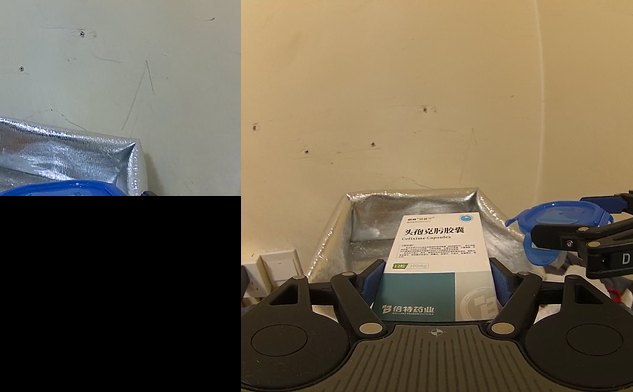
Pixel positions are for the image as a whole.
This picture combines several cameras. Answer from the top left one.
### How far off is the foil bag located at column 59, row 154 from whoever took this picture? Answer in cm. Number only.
41.2

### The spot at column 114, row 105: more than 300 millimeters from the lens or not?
Yes

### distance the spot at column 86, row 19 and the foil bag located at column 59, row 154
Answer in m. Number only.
0.226

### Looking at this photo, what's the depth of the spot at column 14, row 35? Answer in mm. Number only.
422

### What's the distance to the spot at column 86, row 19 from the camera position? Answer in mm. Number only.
421

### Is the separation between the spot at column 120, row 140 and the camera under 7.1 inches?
No

